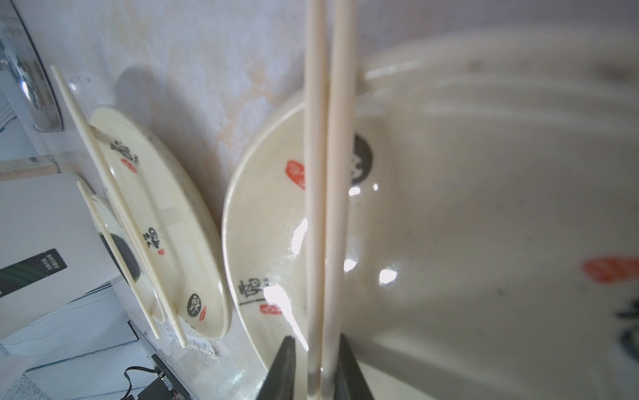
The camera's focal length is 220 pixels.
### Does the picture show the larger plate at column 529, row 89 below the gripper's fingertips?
No.

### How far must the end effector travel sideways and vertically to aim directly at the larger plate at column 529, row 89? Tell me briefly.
The move is 3.9 cm right and 8.8 cm up.

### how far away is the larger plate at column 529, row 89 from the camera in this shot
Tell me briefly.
Somewhere near 4.2 cm.

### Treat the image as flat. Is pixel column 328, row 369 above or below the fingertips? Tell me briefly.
Pixel column 328, row 369 appears below the fingertips in the image.

